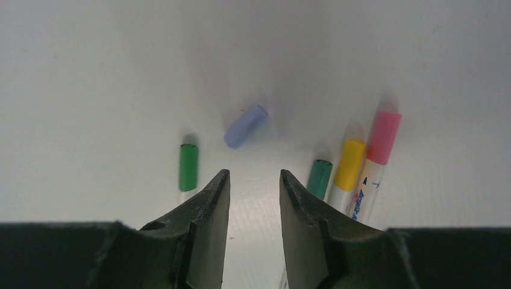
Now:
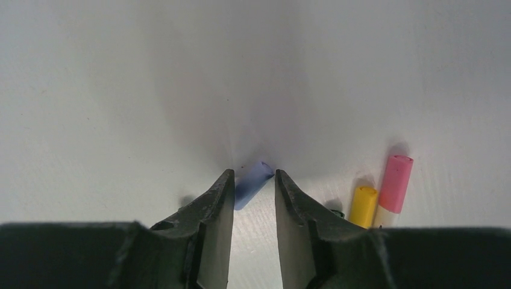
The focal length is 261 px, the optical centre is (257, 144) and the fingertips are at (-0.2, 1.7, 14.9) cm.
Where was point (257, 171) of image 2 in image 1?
[253, 113]
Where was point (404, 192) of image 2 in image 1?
[390, 144]
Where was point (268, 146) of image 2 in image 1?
[266, 90]
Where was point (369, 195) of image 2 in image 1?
[358, 147]
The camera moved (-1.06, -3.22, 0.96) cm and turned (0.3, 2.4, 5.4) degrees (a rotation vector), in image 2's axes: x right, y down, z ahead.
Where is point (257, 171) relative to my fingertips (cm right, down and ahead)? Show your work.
In image 1: (253, 113)
Lens distortion: small
With the camera's turn undone = (253, 113) rotated by (-0.3, -2.4, -5.4) degrees = (239, 115)
Disparity in y = 115 - 171 = -56 px
Pixels from centre = 115 - 144 = -29 px
Depth = (focal length * move down - pixels from centre * move ahead) / disparity = (261 * (-3.22) - (-29) * 0.96) / (-56) = (-840.42 - (-27.84)) / (-56) = -812.58 / (-56) = 14.5 cm
Right of the camera = (x - centre x) * depth / focal length = (257 - 257) * 14.5 / 261 = 0.0 cm
Down from the camera = (y - centre y) * depth / focal length = (171 - 144) * 14.5 / 261 = 1.5 cm
From the fingertips = (right, down, depth) - fingertips = (0.0, 1.5, 14.5) - (-0.2, 1.7, 14.9) = (0.2, -0.2, -0.4) cm
Between the fingers? yes
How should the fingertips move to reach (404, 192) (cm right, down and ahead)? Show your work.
In image 1: (390, 144)
Lens distortion: small
With the camera's turn undone = (390, 144) rotated by (-0.3, -2.4, -5.4) degrees = (376, 134)
Disparity in y = 134 - 192 = -58 px
Pixels from centre = 134 - 144 = -10 px
Depth = (focal length * move down - pixels from centre * move ahead) / disparity = (261 * (-3.22) - (-10) * 0.96) / (-58) = (-840.42 - (-9.6)) / (-58) = -830.82 / (-58) = 14.3 cm
Right of the camera = (x - centre x) * depth / focal length = (404 - 257) * 14.3 / 261 = 8.1 cm
Down from the camera = (y - centre y) * depth / focal length = (192 - 144) * 14.3 / 261 = 2.6 cm
From the fingertips = (right, down, depth) - fingertips = (8.1, 2.6, 14.3) - (-0.2, 1.7, 14.9) = (8.3, 0.9, -0.6) cm
Between the fingers? no
